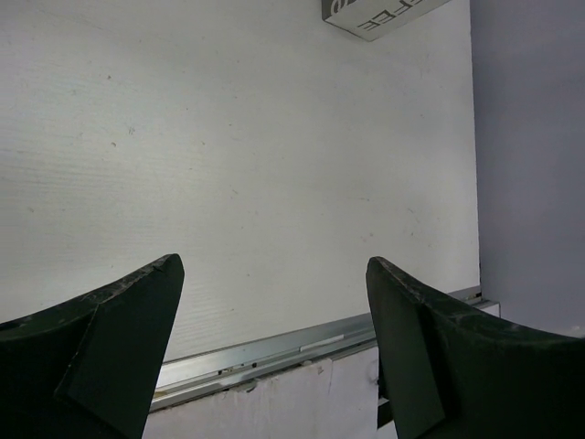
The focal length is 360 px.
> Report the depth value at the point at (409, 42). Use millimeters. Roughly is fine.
about 567 millimetres
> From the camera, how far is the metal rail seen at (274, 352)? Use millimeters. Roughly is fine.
about 395 millimetres
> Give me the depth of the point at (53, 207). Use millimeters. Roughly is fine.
about 268 millimetres
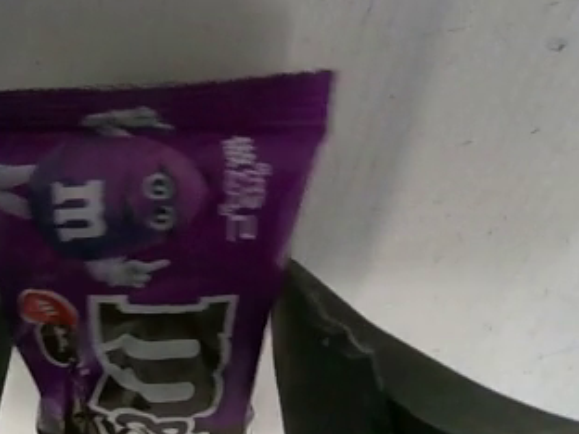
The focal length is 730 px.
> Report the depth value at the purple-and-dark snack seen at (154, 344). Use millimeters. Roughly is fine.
about 115 millimetres
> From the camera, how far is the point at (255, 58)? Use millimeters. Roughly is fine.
about 112 millimetres
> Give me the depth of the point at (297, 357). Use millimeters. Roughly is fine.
about 117 millimetres
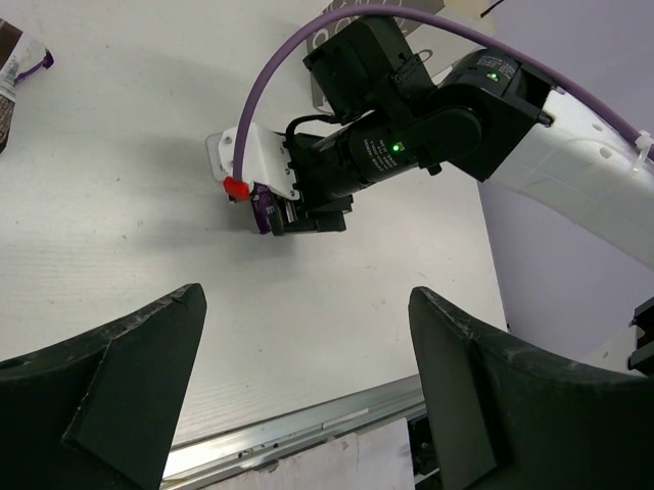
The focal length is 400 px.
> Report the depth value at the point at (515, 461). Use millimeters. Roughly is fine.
about 70 millimetres
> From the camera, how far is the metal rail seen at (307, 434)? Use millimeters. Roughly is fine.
about 445 millimetres
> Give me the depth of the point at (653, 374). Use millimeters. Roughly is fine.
about 296 millimetres
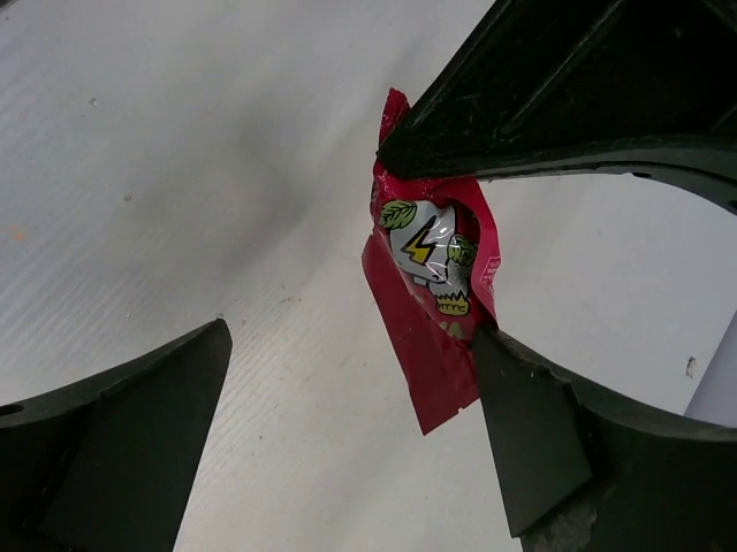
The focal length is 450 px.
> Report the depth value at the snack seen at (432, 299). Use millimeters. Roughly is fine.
about 136 millimetres
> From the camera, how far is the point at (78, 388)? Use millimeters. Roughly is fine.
about 88 millimetres
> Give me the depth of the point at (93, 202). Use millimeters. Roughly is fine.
about 176 millimetres
